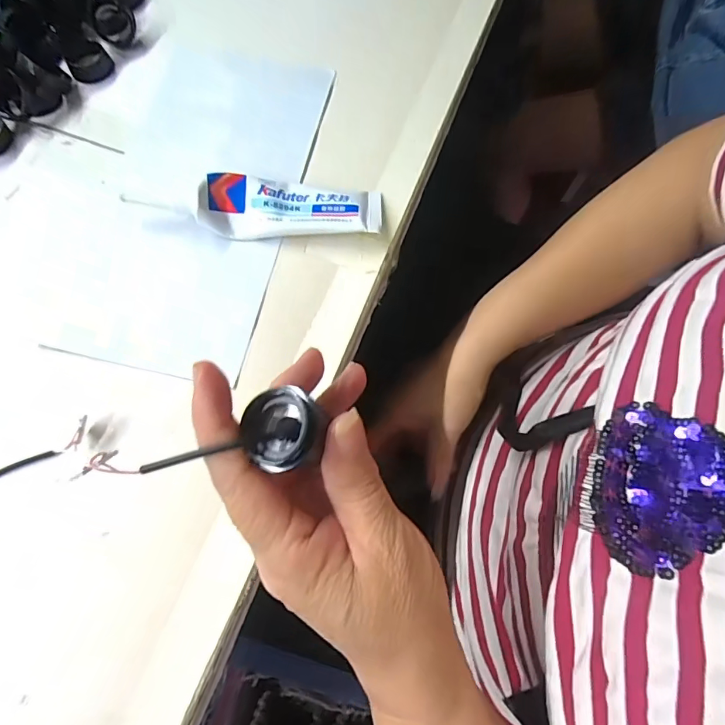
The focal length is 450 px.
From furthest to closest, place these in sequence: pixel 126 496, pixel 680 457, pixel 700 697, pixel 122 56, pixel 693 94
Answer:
pixel 693 94 → pixel 122 56 → pixel 126 496 → pixel 680 457 → pixel 700 697

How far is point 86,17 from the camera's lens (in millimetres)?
314

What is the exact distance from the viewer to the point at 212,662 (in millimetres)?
205

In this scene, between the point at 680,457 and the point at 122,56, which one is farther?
the point at 122,56

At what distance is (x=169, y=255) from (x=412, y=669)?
256mm

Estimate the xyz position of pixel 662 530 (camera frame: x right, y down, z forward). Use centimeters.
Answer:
(12.2, 6.8, 18.3)

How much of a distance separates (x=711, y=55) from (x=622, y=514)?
69.2 centimetres

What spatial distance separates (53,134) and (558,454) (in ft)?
1.245

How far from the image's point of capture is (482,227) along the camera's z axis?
639 millimetres

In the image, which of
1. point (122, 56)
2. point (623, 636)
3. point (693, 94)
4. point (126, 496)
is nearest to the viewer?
point (623, 636)

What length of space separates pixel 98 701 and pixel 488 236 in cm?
62.7

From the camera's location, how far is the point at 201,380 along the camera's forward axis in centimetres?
14.8

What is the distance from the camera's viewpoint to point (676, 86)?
591 mm

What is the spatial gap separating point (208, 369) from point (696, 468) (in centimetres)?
19.8

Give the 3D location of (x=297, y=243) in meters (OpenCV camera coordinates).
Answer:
(-0.039, -0.072, 0.273)

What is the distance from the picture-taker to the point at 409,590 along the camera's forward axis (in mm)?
157

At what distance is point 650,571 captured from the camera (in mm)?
178

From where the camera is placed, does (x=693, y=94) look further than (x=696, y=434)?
Yes

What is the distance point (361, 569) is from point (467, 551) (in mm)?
184

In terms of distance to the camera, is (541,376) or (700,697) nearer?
(700,697)

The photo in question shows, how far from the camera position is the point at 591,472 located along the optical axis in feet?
0.679

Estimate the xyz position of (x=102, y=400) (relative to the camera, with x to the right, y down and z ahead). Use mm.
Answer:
(-139, 20, 240)

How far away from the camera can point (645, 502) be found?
19.1 cm
